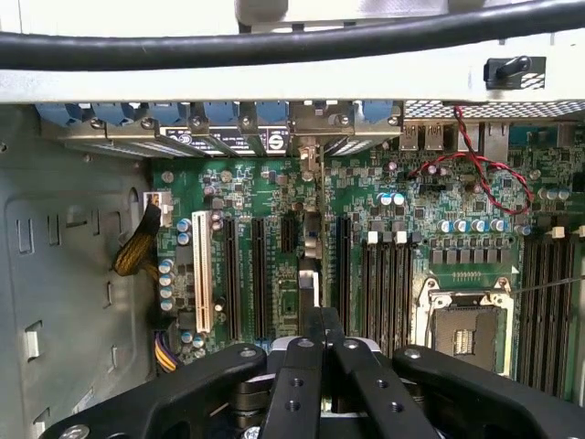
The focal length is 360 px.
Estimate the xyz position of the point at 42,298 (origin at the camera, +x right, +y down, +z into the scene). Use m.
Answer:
(-0.105, 0.031, 0.149)

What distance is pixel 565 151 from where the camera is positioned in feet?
0.870

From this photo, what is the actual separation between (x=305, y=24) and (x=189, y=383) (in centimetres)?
26.2

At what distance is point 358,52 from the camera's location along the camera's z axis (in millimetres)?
104

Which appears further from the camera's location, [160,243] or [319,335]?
[160,243]

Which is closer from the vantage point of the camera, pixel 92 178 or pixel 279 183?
pixel 92 178

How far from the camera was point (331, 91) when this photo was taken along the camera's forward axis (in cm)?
10.7

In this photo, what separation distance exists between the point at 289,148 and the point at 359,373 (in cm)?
15.5

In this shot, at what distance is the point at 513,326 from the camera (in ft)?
0.908

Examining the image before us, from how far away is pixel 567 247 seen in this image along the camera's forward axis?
268 mm

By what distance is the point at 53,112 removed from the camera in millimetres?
132

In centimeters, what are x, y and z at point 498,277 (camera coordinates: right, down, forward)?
(15.8, 4.1, 27.2)

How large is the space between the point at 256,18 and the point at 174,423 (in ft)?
0.875

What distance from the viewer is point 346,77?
0.107m

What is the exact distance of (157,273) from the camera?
0.264 meters

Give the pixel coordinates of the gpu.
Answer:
(309, 273)

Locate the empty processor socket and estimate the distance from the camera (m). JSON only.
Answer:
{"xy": [465, 338], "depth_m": 0.275}

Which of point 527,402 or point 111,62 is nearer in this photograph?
point 527,402
